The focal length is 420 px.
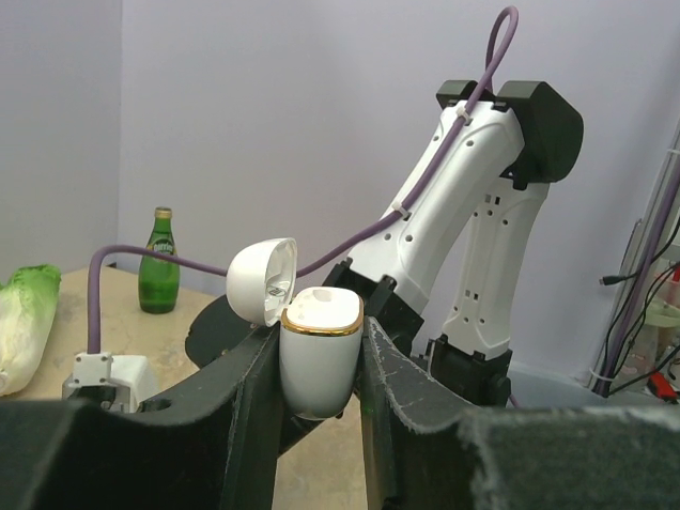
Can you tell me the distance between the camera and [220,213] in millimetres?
872

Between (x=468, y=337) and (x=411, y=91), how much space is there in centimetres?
46.0

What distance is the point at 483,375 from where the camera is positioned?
450 millimetres

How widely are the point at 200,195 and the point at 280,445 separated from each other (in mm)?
696

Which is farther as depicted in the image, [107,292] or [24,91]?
[107,292]

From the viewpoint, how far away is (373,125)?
751mm

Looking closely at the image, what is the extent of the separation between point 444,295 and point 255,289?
28.21 inches

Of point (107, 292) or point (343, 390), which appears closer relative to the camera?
point (343, 390)

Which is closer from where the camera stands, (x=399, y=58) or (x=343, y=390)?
(x=343, y=390)

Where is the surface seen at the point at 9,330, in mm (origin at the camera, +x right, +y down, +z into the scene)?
(-391, 90, 491)

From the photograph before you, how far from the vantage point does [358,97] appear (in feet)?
2.453

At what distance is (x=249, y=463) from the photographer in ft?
0.269

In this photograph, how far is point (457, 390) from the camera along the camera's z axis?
0.472m

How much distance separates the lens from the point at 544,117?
1.126 feet

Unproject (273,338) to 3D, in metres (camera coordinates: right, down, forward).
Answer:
(-0.019, 0.024, 0.119)

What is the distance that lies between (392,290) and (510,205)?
0.175 metres

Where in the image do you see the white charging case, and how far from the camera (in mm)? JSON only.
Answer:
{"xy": [317, 372], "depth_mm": 109}

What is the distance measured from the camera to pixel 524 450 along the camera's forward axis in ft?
0.101
